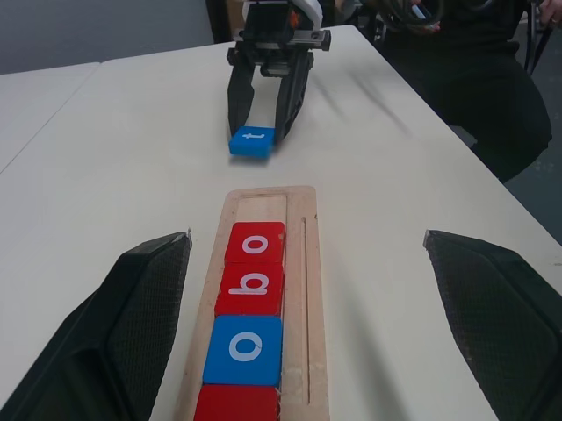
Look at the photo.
dist point <457, 217> to point <549, 255> (cm):
4.8
distance camera to point <158, 344> (cm):
7.7
point <549, 255> distance from lens (cm):
18.1
depth at point <275, 364> (cm):
13.9
point <283, 235> depth from viewpoint (cm):
19.5
